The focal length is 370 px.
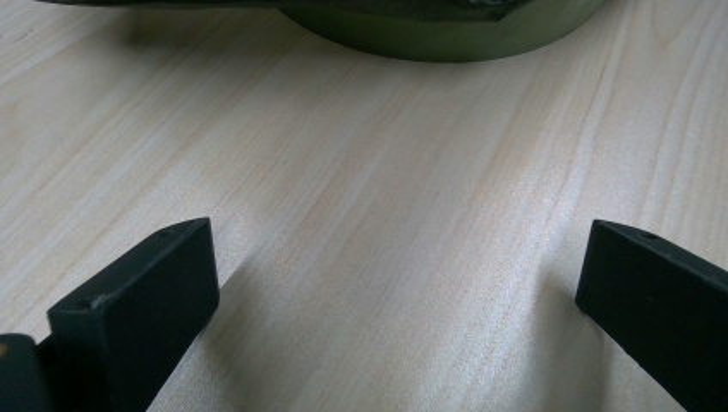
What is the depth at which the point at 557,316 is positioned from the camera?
96 millimetres

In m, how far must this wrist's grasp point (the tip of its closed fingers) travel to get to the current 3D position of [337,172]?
0.025

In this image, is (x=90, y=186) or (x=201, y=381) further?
(x=90, y=186)

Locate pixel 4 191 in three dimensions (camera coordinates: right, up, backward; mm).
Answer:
(-109, 5, -112)

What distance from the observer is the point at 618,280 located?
75 mm

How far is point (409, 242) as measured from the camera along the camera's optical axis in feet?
0.346

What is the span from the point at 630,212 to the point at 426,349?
0.074m

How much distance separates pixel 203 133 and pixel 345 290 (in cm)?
7.1

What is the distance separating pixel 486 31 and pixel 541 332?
9.6 centimetres

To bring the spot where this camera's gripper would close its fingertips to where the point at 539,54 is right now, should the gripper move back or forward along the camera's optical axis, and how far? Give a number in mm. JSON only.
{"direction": "forward", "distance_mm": 25}

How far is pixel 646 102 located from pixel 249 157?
0.136 m

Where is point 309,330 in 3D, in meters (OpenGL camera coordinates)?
(-0.014, -0.032, -0.095)

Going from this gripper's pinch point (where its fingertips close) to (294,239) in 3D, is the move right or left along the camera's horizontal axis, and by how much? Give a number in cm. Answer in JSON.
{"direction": "left", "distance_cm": 2.9}

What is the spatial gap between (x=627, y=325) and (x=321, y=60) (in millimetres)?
121

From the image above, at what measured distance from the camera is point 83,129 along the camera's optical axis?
122mm

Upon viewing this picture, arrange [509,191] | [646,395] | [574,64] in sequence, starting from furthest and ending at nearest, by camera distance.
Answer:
1. [574,64]
2. [509,191]
3. [646,395]

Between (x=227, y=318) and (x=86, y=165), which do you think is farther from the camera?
(x=86, y=165)

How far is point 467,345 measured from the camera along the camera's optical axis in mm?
93

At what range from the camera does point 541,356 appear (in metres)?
0.092

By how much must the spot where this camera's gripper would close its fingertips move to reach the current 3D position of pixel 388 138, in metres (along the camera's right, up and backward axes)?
(-0.002, 0.030, -0.008)

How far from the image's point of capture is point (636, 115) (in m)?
0.126

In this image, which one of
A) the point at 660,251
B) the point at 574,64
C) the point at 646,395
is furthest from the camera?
the point at 574,64

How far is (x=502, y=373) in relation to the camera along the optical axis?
90 mm

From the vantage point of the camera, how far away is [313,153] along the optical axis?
119mm

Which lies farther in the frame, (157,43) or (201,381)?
(157,43)

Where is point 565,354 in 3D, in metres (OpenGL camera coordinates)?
(0.050, -0.037, -0.092)

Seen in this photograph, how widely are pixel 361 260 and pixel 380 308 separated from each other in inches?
0.55
